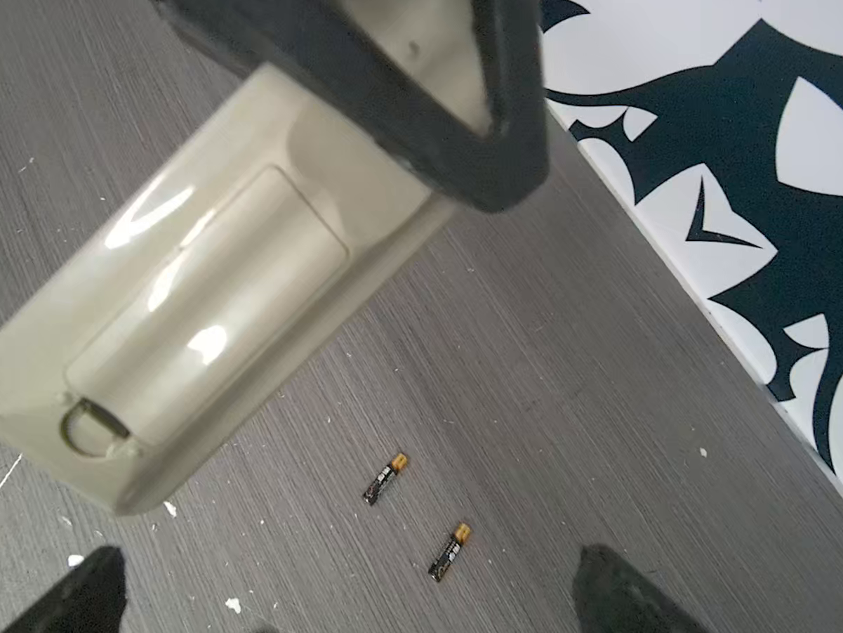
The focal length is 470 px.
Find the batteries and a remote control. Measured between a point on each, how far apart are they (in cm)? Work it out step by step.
Batteries: pixel (386, 479), depth ≈ 35.9 cm
Remote control: pixel (187, 325), depth ≈ 9.3 cm
Offset across the image ≈ 13.5 cm
Depth offset = 35.9 - 9.3 = 26.6 cm
Distance = √(offset across the image² + depth offset²) = √(13.5² + 26.6²) = 29.8 cm
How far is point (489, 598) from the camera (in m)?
0.350
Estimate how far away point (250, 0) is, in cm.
6.7
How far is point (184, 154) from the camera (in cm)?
9.2
